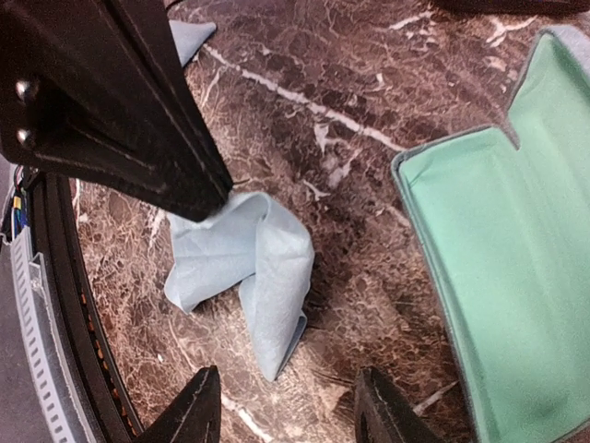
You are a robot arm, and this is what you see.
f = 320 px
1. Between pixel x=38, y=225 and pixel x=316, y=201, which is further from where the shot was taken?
pixel x=38, y=225
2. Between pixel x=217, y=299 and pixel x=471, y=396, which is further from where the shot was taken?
pixel x=217, y=299
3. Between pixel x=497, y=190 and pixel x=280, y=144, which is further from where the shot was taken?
pixel x=280, y=144
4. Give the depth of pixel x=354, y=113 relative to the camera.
18.1cm
